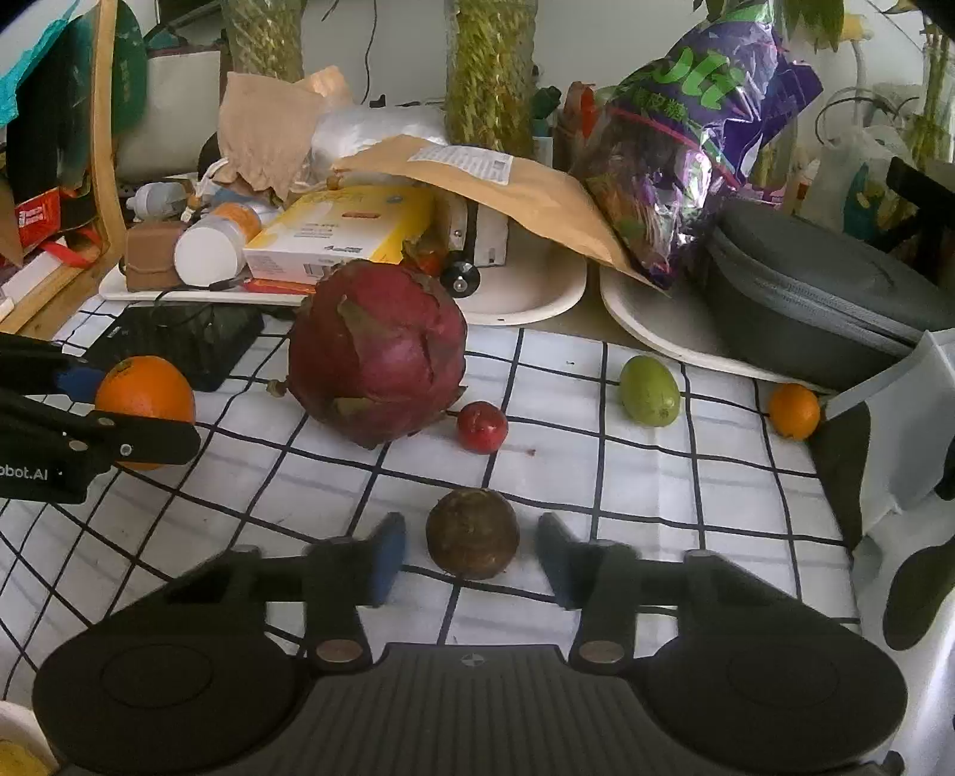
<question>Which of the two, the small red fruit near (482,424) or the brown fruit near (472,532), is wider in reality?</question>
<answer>the brown fruit</answer>
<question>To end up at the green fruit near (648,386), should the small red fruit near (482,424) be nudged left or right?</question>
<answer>right</answer>
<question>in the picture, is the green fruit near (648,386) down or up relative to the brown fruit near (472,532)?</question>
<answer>up</answer>
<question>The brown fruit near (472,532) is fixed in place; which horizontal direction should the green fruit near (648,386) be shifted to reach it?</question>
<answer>left</answer>
